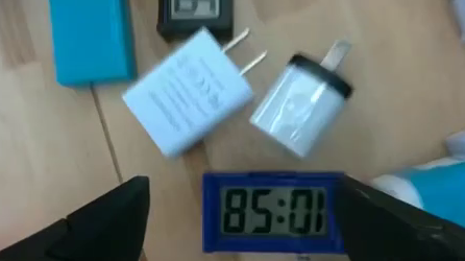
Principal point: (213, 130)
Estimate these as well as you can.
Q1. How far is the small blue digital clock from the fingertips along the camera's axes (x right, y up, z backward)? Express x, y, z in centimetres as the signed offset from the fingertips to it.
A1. (1.5, -1.5, -3.1)

